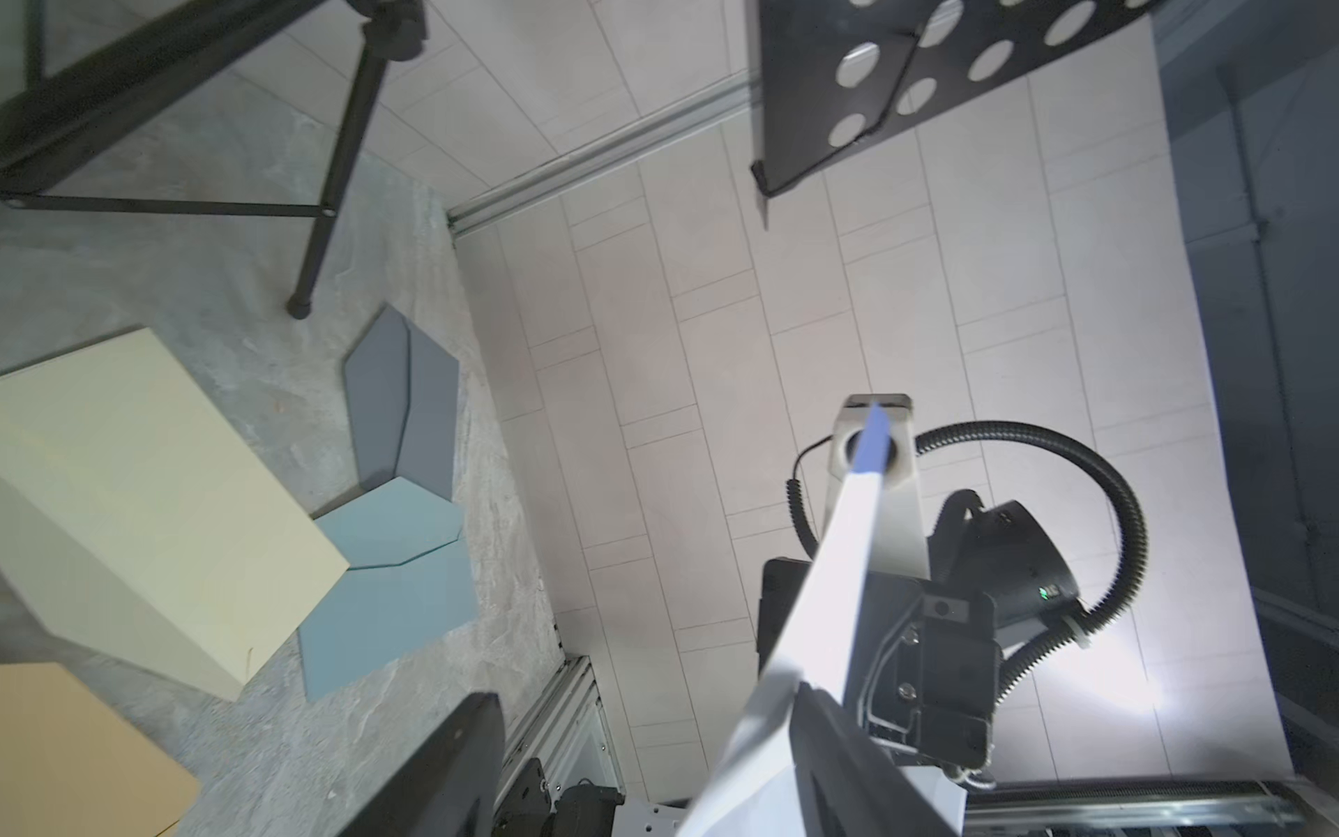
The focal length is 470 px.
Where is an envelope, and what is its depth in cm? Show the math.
Pixel: (402, 597)
Edge pixels: (336, 508), (409, 652)
Apparent span = sqrt((409 - 336)^2 + (652 - 508)^2) = 161 px
Real span ≈ 15.3 cm
Distance = focal length * real span / apparent span = 470 * 15.3 / 161 = 44.7 cm
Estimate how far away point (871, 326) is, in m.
0.67
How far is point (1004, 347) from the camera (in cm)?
63.5
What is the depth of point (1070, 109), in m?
0.59
